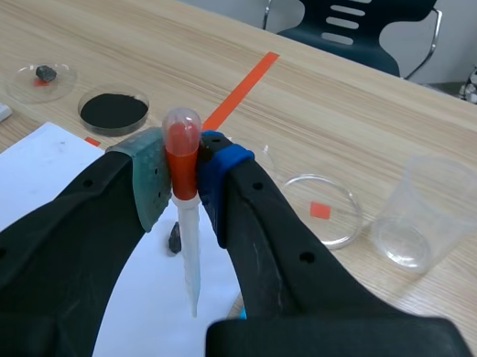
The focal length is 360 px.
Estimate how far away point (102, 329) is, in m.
0.287
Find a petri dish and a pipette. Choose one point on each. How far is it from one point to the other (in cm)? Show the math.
Petri dish: at (324, 205), depth ≈ 39.6 cm
Pipette: at (181, 124), depth ≈ 10.8 cm
Difference in the image plane ≈ 15.3 cm
Depth difference = 39.6 - 10.8 = 28.8 cm
Straight-line distance = √(difference in the image plane² + depth difference²) = √(15.3² + 28.8²) = 32.6 cm
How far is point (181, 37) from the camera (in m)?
0.614
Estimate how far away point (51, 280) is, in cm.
6.8
